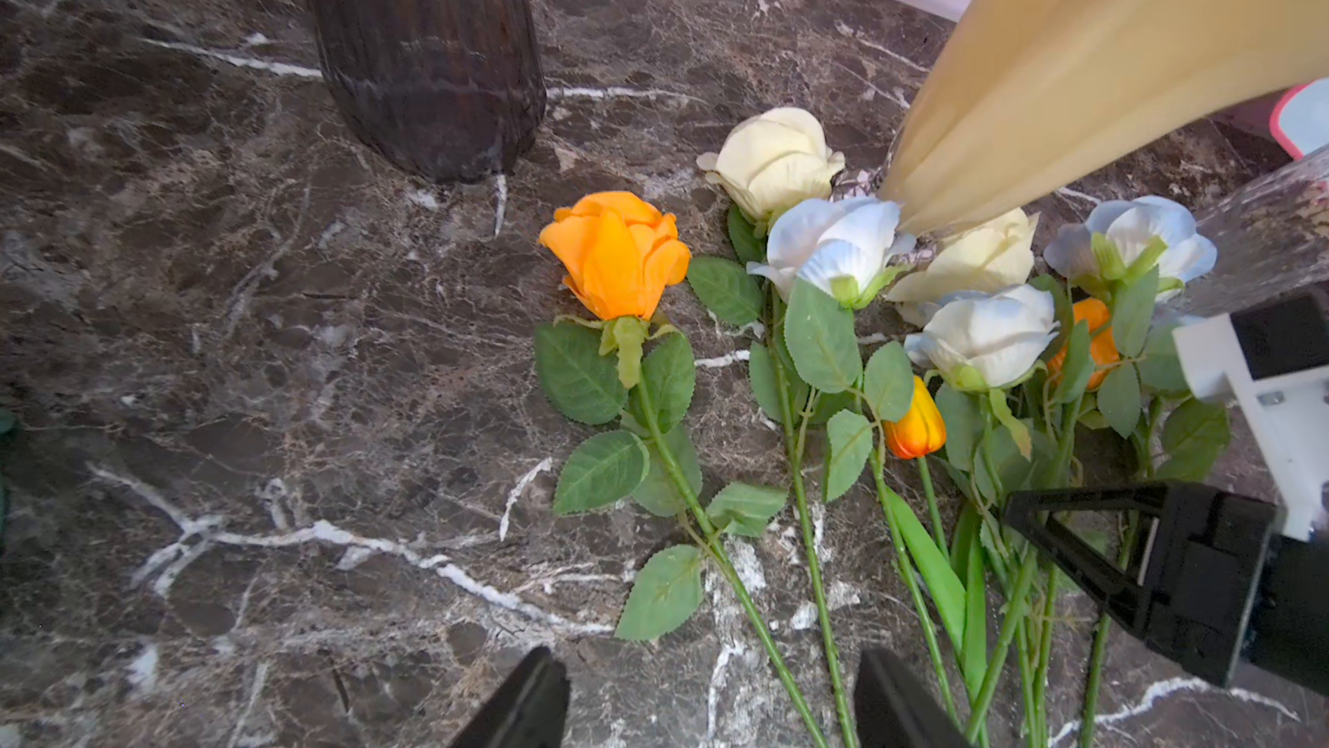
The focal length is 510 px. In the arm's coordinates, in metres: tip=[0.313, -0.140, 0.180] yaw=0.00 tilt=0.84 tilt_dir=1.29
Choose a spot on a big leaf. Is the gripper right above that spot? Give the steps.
Big leaf: pixel (664, 600)
Spot straight below the gripper: (607, 611)
Error right in the image ≈ 0.028 m
Error up in the image ≈ 0.005 m
Image right, in the arm's axes = (cos(yaw), sin(yaw)) = (cos(0.00), sin(0.00)) = (1.000, 0.000)
Image up, in the arm's axes = (-sin(yaw), cos(yaw)) = (0.000, 1.000)
Move = error right × image right + error up × image up = 0.028 × (1.000, 0.000) + 0.005 × (0.000, 1.000) = (0.028, 0.005) m
New position = tip + move = (0.313, -0.140) + (0.028, 0.005) = (0.341, -0.135) m
Length of the move = √(0.028² + 0.005²) = 0.028 m
Lined up (within 0.02 m)? 0.028 ≥ 0.02, so no
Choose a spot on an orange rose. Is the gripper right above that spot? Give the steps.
Orange rose: pixel (618, 248)
Spot straight below the gripper: (607, 611)
Error right in the image ≈ -0.011 m, after correcting for the viewing angle (in raw pixels, the point is right of the landing spot)
Error up in the image ≈ 0.154 m
Image right, in the arm's axes = (cos(yaw), sin(yaw)) = (cos(0.00), sin(0.00)) = (1.000, 0.000)
Image up, in the arm's axes = (-sin(yaw), cos(yaw)) = (0.000, 1.000)
Move = error right × image right + error up × image up = -0.011 × (1.000, 0.000) + 0.154 × (0.000, 1.000) = (-0.011, 0.154) m
New position = tip + move = (0.313, -0.140) + (-0.011, 0.154) = (0.302, 0.014) m
Length of the move = √((-0.011)² + 0.154²) = 0.154 m
Lined up (within 0.02 m)? 0.154 ≥ 0.02, so no
